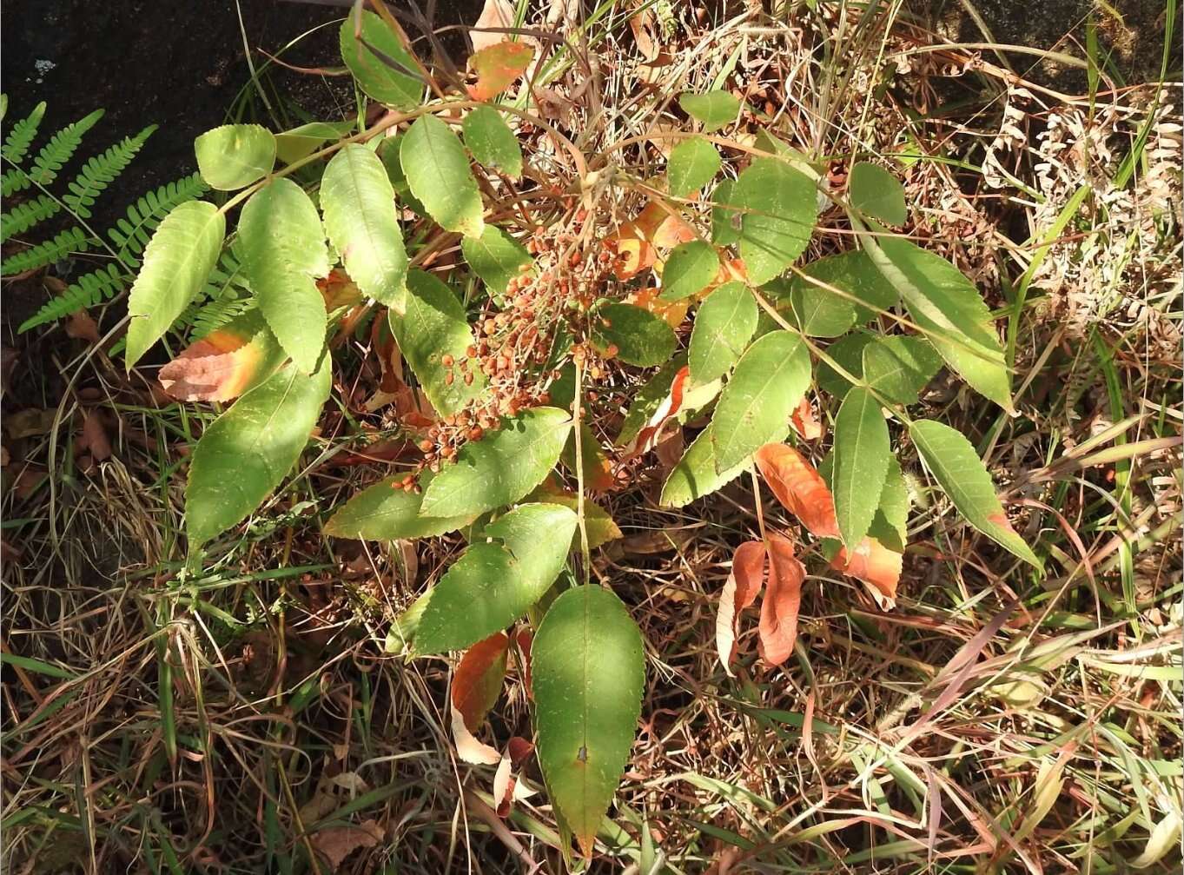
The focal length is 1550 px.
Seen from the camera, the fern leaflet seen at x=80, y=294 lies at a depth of 646 mm.
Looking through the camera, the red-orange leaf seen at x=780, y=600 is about 580 mm away.
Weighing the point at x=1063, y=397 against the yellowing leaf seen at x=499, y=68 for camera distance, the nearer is the yellowing leaf seen at x=499, y=68.
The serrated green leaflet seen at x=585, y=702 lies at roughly 525 mm from the camera.
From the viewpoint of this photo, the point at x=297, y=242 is 523 mm away.
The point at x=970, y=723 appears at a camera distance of 692 mm.
